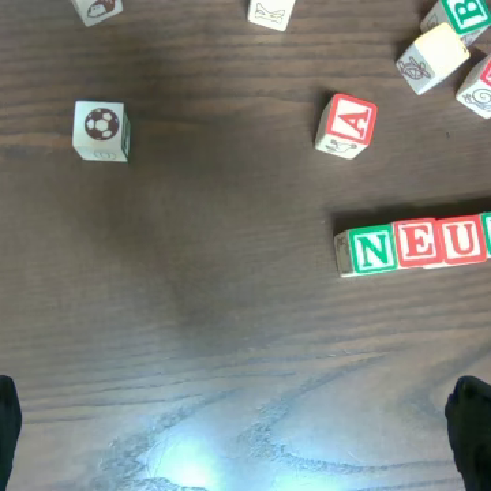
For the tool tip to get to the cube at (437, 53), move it 14 cm to the right, 6 cm up and 25 cm forward.
